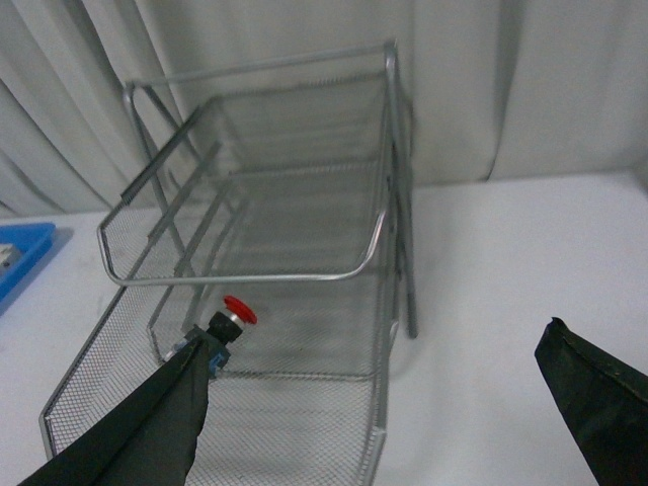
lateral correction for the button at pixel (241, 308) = left
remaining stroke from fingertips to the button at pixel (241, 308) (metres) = 0.200
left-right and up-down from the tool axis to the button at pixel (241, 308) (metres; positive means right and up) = [-0.081, -0.150]
